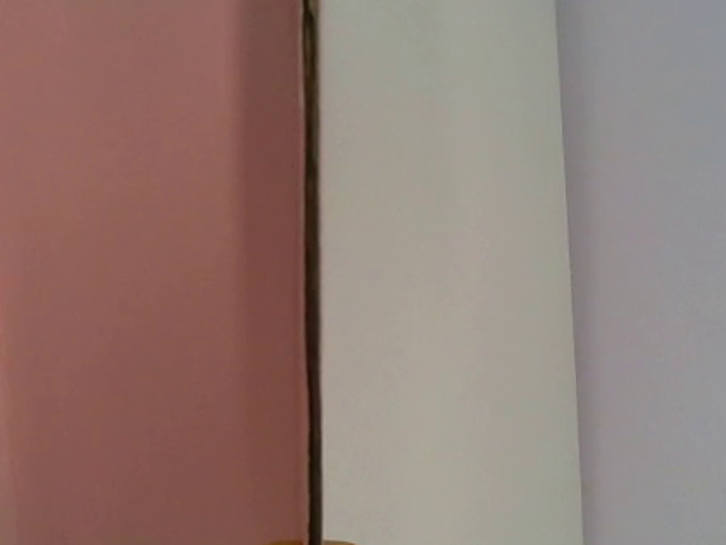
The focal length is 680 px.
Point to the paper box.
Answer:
[143,247]

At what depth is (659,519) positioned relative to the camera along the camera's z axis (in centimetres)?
50.8

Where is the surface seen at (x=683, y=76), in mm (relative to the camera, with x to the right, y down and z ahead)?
(227, -139, 508)

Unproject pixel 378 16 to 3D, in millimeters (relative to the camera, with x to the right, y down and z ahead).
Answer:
(8, -137, 373)

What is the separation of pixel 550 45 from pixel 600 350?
239 millimetres

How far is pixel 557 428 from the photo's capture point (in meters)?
0.50

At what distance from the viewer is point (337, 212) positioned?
1.088ft

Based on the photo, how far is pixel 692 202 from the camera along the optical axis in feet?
1.65

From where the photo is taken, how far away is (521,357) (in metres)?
0.47

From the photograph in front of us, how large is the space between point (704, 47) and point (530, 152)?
138 millimetres

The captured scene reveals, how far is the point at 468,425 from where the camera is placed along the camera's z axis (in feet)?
1.34

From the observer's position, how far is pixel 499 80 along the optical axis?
47.2cm

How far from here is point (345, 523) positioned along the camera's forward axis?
1.041ft

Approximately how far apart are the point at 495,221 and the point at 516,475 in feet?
0.55

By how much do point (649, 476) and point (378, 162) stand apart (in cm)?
33.2

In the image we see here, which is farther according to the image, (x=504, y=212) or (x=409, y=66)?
(x=504, y=212)

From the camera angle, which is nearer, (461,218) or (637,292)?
(461,218)

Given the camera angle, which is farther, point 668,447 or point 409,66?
point 668,447
